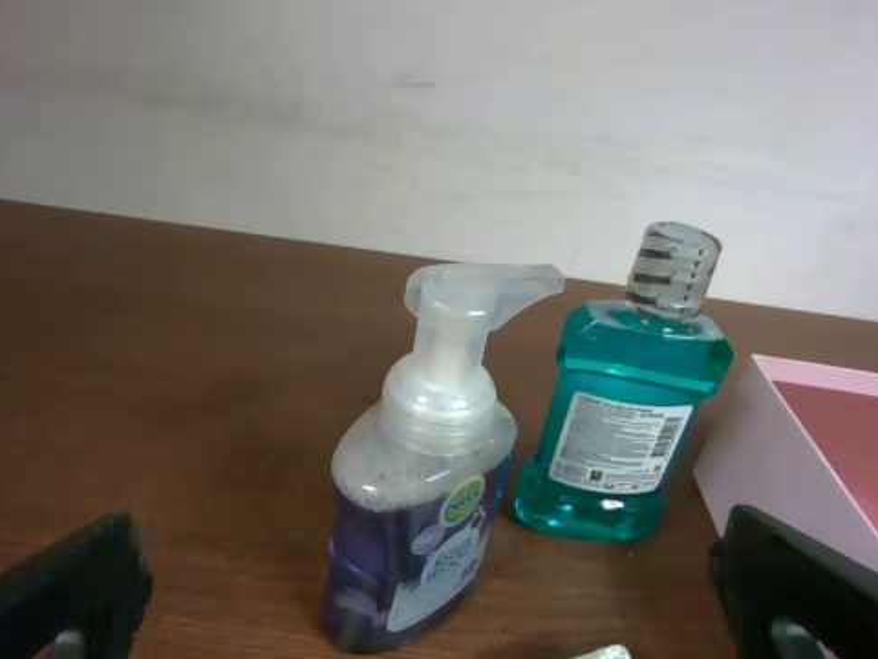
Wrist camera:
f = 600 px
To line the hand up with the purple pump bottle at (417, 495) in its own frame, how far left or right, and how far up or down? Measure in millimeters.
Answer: 6 millimeters left and 69 millimeters down
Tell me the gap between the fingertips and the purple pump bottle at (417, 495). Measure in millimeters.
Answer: 112 millimeters
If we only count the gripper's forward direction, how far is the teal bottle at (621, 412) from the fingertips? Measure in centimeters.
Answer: 15.8 centimeters
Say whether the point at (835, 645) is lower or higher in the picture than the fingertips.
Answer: lower
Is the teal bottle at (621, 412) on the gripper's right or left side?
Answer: right
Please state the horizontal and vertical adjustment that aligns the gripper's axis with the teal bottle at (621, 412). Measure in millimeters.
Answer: 85 millimeters right and 81 millimeters down
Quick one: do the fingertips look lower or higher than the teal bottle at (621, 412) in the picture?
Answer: lower
